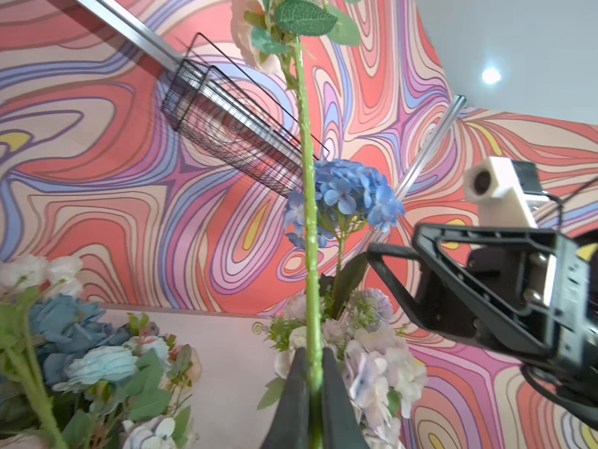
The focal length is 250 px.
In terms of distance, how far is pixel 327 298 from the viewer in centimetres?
35.6

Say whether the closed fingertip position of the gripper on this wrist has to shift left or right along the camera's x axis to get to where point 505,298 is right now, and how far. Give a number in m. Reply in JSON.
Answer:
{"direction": "right", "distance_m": 0.117}

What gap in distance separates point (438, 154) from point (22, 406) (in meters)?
1.082

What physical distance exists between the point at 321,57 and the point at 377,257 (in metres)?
0.547

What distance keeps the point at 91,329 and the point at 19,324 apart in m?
0.068

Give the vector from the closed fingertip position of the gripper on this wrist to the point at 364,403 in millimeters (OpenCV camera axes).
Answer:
(55, 101, 130)

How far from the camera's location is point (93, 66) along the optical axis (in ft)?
1.316

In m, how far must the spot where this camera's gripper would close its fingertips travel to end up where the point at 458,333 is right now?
0.145

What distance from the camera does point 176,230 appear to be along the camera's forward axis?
57.8 cm

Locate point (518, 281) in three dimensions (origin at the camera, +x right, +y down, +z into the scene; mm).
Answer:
(128, 31, 140)

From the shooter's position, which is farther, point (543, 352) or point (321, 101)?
point (321, 101)

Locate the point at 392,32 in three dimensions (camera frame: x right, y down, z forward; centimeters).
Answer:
(25.5, -48.7, 66.0)

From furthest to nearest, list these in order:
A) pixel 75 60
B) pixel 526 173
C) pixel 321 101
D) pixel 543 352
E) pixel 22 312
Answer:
1. pixel 321 101
2. pixel 75 60
3. pixel 22 312
4. pixel 526 173
5. pixel 543 352

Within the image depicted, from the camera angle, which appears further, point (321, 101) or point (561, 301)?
point (321, 101)

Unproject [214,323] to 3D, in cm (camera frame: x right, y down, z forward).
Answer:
(-21.5, 23.8, 66.1)

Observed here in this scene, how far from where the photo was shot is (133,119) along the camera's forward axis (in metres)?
0.455

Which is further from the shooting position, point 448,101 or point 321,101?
point 448,101

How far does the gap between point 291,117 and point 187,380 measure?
54.5cm

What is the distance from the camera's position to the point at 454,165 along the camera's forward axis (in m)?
0.833

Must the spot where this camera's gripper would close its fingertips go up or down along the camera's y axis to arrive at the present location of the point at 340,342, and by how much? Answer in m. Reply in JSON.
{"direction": "down", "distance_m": 0.071}

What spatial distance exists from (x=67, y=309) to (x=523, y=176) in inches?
20.83

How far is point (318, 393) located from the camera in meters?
0.070

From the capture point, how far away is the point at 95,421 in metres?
0.289

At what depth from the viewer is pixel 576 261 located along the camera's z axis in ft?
0.462

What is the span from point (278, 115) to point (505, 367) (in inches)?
31.72

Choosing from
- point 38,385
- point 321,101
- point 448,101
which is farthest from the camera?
point 448,101

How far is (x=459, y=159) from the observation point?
82.9cm
